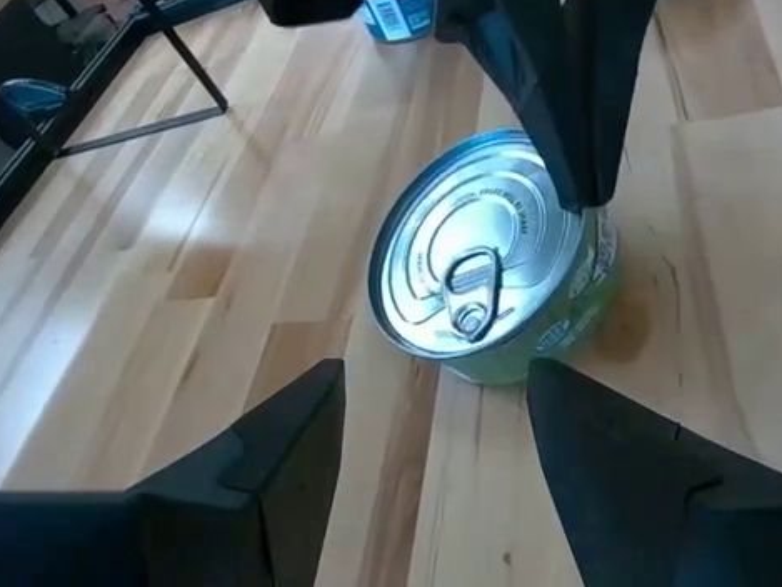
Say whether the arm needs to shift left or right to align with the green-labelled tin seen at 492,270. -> Right
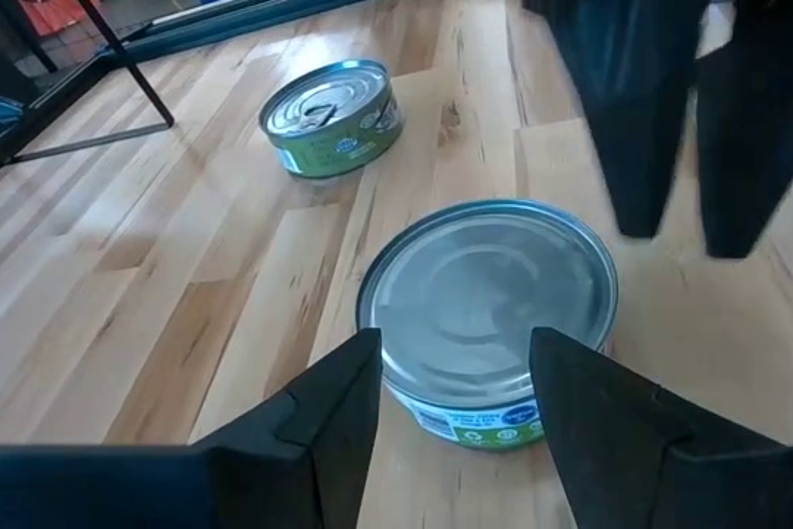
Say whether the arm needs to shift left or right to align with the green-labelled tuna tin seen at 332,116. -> Left
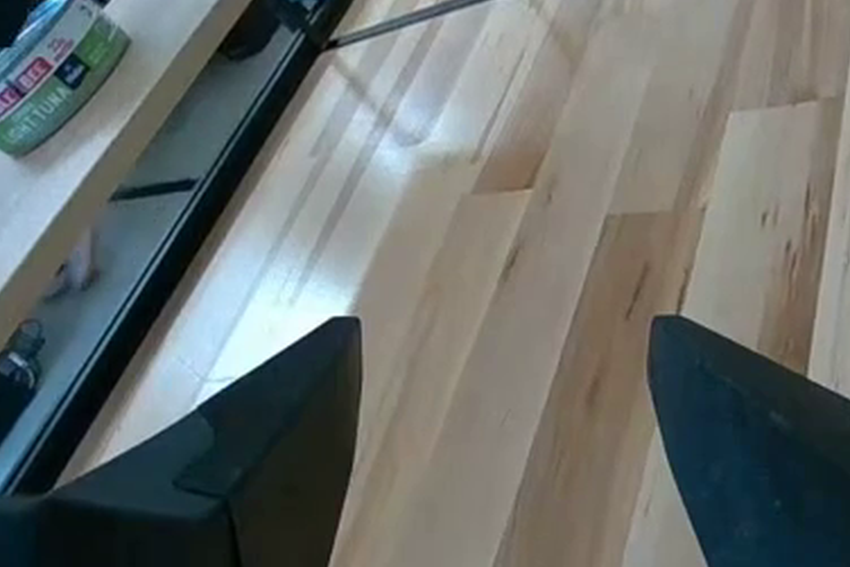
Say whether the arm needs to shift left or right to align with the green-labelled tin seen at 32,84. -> Left
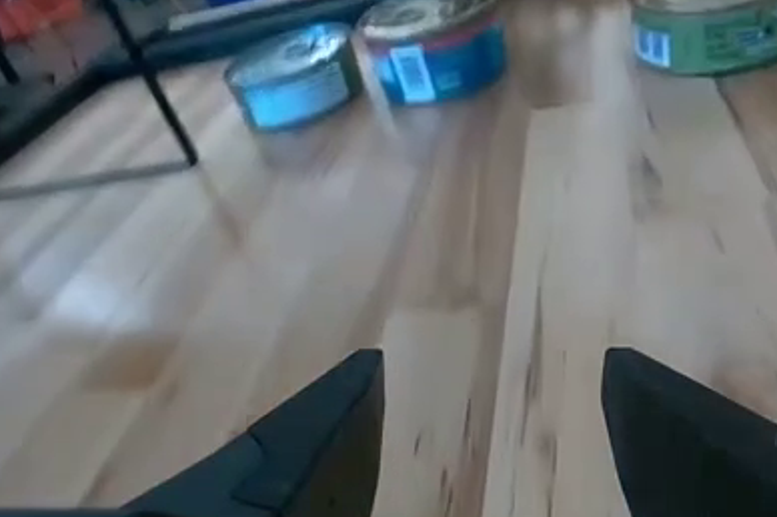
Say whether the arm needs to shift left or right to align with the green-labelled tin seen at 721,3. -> Right
